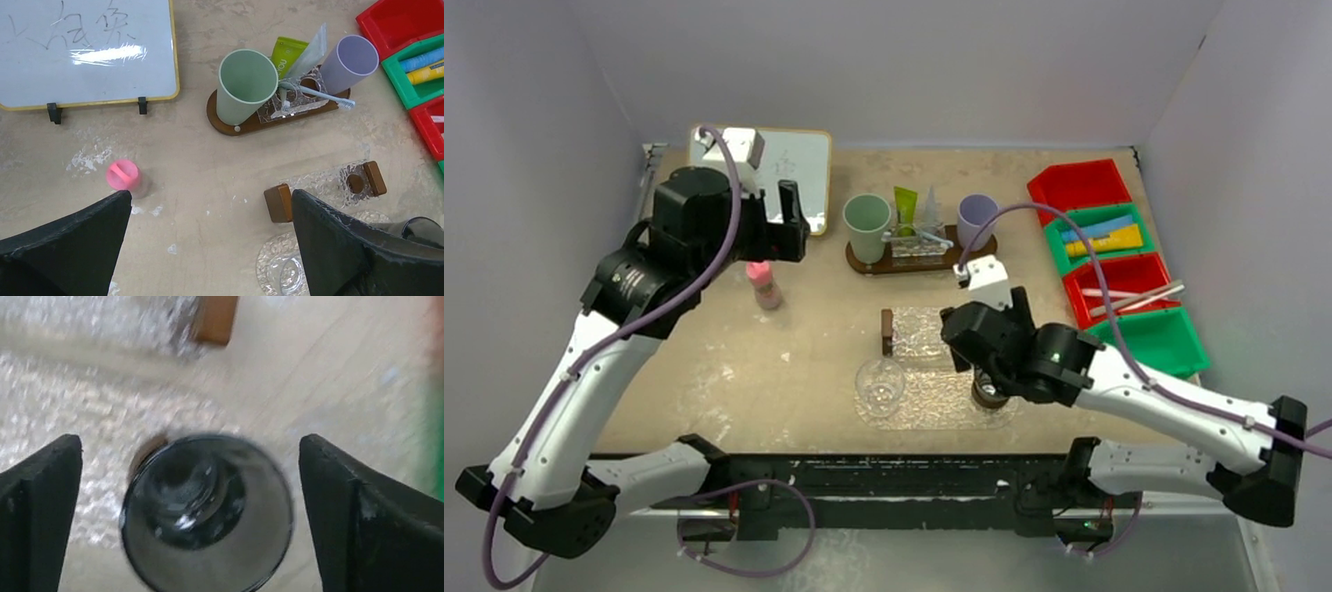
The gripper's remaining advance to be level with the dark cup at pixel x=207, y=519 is four centimetres.
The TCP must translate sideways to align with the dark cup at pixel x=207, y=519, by one centimetre right.
